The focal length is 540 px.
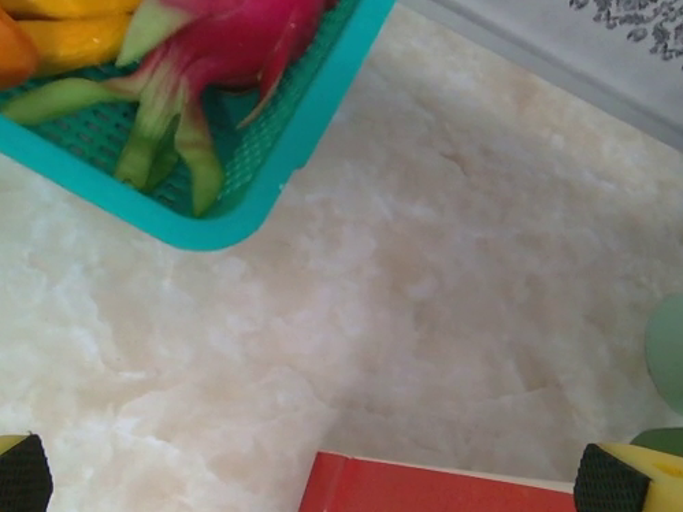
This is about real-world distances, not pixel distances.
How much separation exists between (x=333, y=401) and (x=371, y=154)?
17.5 cm

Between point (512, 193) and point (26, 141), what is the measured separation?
0.338 metres

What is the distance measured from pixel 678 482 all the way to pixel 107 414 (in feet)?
0.917

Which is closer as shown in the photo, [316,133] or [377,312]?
[316,133]

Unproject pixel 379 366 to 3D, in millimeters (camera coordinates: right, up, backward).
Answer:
(25, -72, -352)

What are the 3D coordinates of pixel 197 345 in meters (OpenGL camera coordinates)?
(-0.085, -0.053, -0.314)

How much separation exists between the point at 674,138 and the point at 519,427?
33.0cm

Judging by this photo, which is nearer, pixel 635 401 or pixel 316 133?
pixel 316 133

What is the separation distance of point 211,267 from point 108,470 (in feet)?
0.418

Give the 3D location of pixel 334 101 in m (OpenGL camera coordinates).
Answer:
(-0.004, 0.075, -0.266)

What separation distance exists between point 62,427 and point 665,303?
44.8cm

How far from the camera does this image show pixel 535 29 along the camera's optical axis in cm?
47.8

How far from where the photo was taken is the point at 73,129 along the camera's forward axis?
1.026ft

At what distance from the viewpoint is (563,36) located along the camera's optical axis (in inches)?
18.82

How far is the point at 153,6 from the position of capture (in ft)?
0.849

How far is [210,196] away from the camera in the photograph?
0.265 m

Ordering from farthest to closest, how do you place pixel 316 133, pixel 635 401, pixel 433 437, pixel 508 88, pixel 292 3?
pixel 508 88, pixel 635 401, pixel 433 437, pixel 292 3, pixel 316 133

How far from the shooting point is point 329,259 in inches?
14.09

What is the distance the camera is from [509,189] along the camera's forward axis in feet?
1.403

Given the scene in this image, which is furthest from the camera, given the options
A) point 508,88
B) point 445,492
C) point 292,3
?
point 508,88

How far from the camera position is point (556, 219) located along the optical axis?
436 millimetres

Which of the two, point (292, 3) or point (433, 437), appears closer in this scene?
point (292, 3)

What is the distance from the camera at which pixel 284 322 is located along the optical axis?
33.6cm
